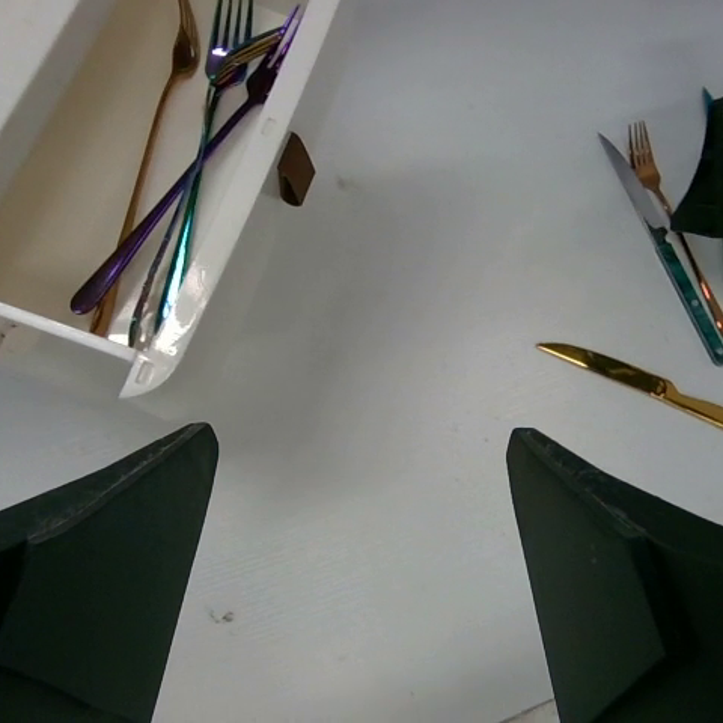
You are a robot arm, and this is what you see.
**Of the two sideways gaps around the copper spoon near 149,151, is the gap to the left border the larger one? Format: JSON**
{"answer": "no"}

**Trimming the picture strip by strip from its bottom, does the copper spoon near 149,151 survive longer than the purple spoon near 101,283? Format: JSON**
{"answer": "yes"}

